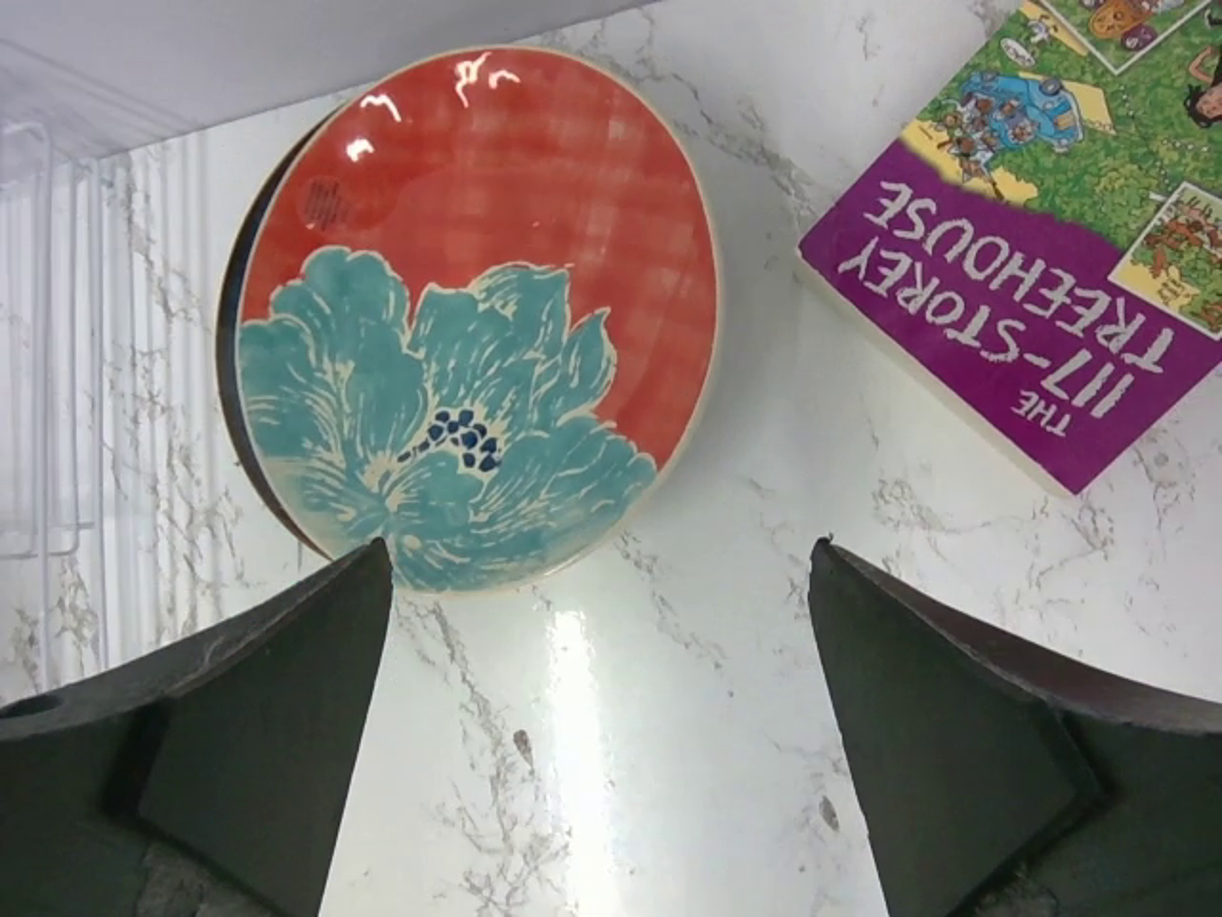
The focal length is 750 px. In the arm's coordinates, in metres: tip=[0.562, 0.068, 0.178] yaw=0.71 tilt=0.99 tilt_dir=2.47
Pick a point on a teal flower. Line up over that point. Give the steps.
Teal flower: at (440, 430)
Spot straight below the gripper: (715, 547)
Offset right in the image ≈ -0.107 m
Offset up in the image ≈ 0.049 m
Image right, in the arm's axes = (cos(yaw), sin(yaw)) = (cos(0.71), sin(0.71)) = (0.758, 0.652)
Image up, in the arm's axes = (-sin(yaw), cos(yaw)) = (-0.652, 0.758)
Move = offset right × image right + offset up × image up = -0.107 × (0.758, 0.652) + 0.049 × (-0.652, 0.758) = (-0.113, -0.033) m
New position = tip + move = (0.562, 0.068) + (-0.113, -0.033) = (0.449, 0.035) m
Length of the move = √((-0.113)² + (-0.033)²) = 0.118 m
Lined up before moving (within 0.02 m)? 0.118 ≥ 0.02, so no
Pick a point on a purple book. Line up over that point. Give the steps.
Purple book: at (1028, 243)
Spot straight below the gripper: (715, 547)
Offset right in the image ≈ 0.114 m
Offset up in the image ≈ 0.104 m
Image right, in the arm's axes = (cos(yaw), sin(yaw)) = (cos(0.71), sin(0.71)) = (0.758, 0.652)
Image up, in the arm's axes = (-sin(yaw), cos(yaw)) = (-0.652, 0.758)
Move = offset right × image right + offset up × image up = 0.114 × (0.758, 0.652) + 0.104 × (-0.652, 0.758) = (0.019, 0.153) m
New position = tip + move = (0.562, 0.068) + (0.019, 0.153) = (0.581, 0.221) m
Length of the move = √(0.019² + 0.153²) = 0.154 m
Lined up before moving (within 0.02 m)? 0.154 ≥ 0.02, so no
